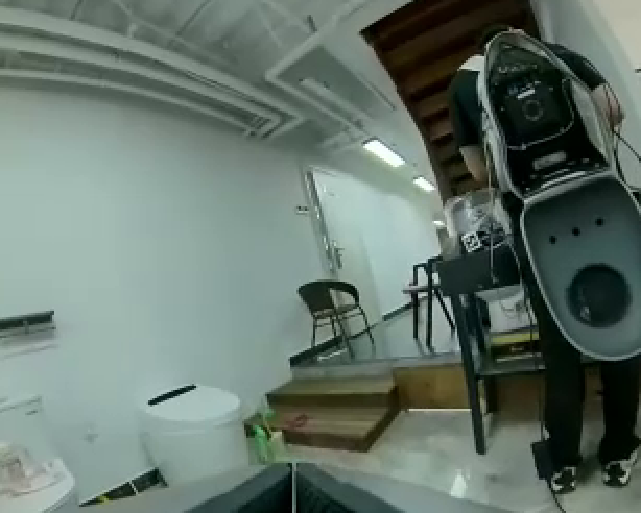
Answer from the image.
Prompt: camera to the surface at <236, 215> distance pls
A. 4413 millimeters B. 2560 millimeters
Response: B

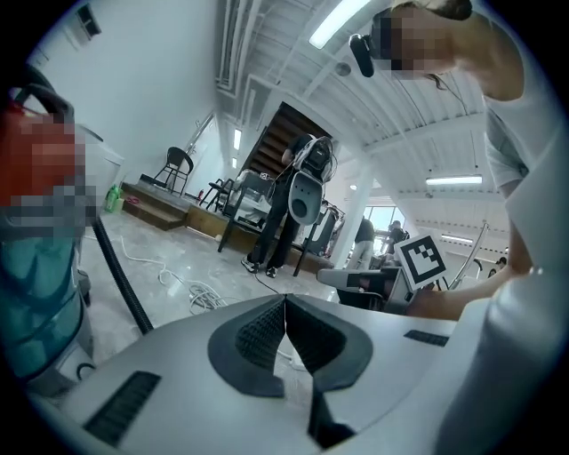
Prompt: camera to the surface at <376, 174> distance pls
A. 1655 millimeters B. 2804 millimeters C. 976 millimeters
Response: B

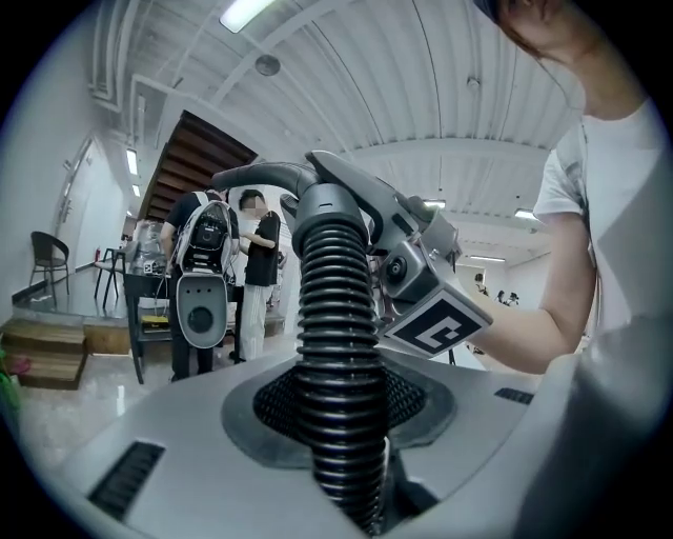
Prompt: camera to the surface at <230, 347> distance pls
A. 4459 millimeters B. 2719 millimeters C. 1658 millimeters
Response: C

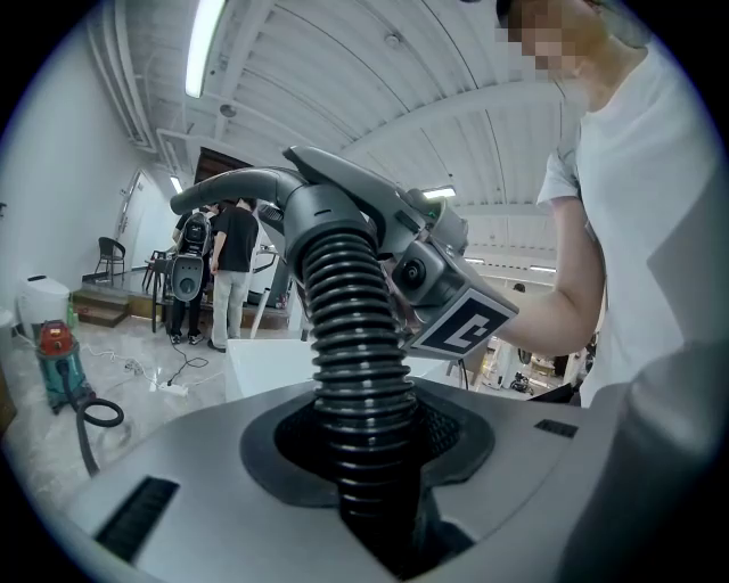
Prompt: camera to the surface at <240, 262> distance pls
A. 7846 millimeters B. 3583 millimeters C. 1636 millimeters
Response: C

